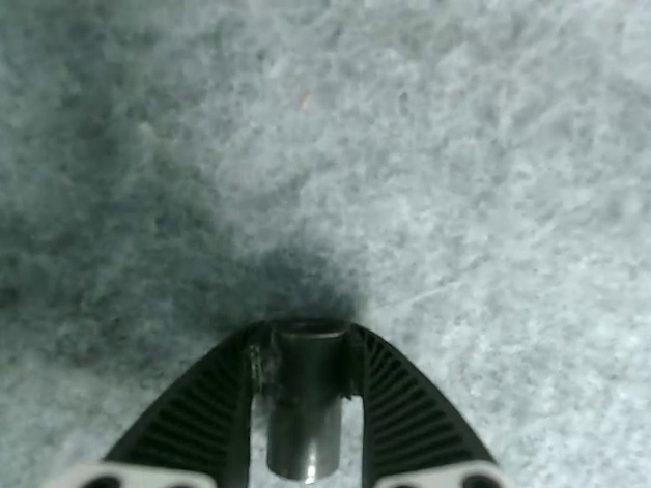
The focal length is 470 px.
The estimated depth of the spot at pixel (519, 381) from the camera is 11.8 cm.
The camera is separated from the dark sleeve near (303, 409) by 10.1 cm.
Looking through the camera, the spot at pixel (311, 319) is about 11.2 cm away.
The estimated depth of the spot at pixel (537, 207) from the camera is 10.8 cm.
The spot at pixel (331, 158) has a depth from the camera of 10.6 cm.
